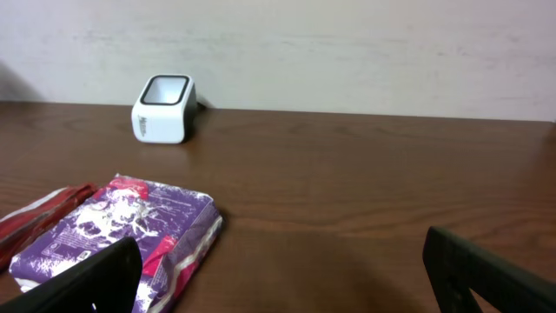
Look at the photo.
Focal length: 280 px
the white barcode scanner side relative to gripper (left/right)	Left
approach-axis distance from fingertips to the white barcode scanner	378 millimeters
